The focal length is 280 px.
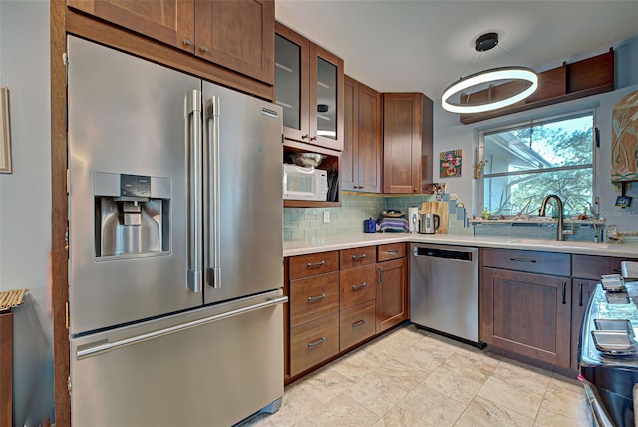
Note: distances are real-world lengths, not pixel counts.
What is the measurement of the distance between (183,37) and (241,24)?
1.13 feet

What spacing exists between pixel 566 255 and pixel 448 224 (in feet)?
4.03

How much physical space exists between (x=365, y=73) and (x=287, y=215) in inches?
58.8

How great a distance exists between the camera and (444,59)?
2348mm

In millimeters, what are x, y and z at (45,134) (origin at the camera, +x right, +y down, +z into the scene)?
(-1388, -402, 1433)

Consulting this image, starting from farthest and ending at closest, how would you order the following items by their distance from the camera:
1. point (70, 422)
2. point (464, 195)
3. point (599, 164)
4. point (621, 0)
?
point (464, 195)
point (599, 164)
point (621, 0)
point (70, 422)

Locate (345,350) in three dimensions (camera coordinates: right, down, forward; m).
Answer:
(0.20, 1.06, 2.19)

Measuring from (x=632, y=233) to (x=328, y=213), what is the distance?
2.35 m

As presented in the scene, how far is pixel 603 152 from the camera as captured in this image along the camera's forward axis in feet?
7.32

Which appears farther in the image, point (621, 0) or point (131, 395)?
point (621, 0)

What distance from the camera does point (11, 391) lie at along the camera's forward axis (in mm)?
1256

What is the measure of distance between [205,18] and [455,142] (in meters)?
2.66

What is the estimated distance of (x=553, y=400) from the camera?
169 cm

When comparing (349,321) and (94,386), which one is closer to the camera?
(94,386)

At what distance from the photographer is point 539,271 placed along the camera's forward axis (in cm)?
202

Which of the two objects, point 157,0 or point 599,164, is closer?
point 157,0

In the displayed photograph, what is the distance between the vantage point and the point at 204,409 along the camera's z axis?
1.29 meters

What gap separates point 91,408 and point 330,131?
2.11m

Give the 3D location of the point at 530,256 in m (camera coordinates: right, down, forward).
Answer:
(1.54, 0.32, 2.05)

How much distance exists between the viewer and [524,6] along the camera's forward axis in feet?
5.70

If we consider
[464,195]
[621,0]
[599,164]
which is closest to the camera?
[621,0]

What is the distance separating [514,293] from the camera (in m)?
2.12

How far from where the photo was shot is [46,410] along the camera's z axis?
139 cm
